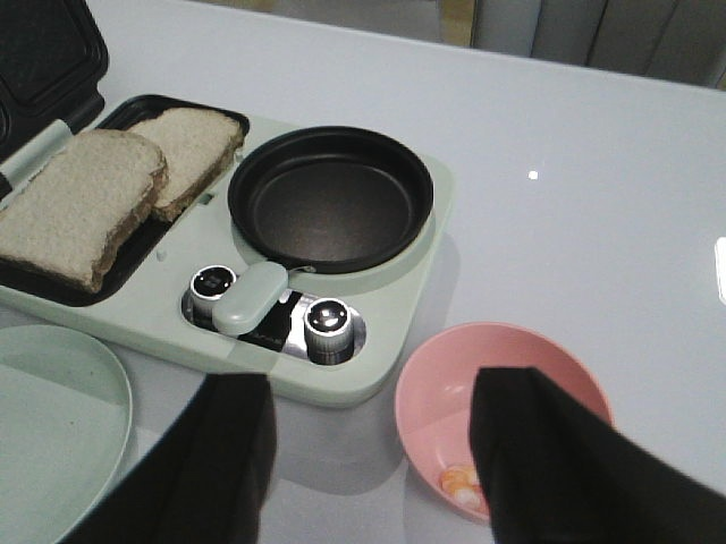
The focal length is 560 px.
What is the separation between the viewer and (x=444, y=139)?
631 millimetres

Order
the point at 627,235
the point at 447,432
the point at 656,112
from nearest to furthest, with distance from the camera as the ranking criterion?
the point at 447,432 → the point at 627,235 → the point at 656,112

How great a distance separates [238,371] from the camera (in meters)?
0.382

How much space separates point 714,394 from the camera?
1.380 ft

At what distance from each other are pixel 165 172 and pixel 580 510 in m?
0.433

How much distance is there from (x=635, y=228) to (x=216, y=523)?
552 mm

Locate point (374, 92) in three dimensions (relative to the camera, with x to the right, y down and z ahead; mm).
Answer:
(19, -206, 693)

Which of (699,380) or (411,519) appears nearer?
(411,519)

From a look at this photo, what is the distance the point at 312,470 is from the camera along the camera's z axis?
0.379 meters

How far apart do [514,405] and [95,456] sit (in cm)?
36.0

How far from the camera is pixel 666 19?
40.32 inches

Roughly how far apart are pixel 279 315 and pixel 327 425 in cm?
8.7

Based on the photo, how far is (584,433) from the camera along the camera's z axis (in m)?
0.085

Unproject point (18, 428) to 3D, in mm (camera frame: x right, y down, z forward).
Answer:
(-236, 118, 390)

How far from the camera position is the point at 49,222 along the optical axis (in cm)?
41.9

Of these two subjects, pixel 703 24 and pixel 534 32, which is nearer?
pixel 703 24

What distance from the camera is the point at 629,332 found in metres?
0.458

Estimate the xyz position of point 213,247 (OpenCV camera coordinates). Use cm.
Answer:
(-11.3, -0.9, 43.2)

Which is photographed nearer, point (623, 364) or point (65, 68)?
point (623, 364)

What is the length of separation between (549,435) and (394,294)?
31.3cm

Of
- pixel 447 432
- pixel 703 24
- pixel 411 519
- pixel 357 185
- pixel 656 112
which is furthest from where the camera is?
pixel 703 24

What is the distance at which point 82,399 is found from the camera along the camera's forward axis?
0.405 meters

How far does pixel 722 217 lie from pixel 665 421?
0.256m
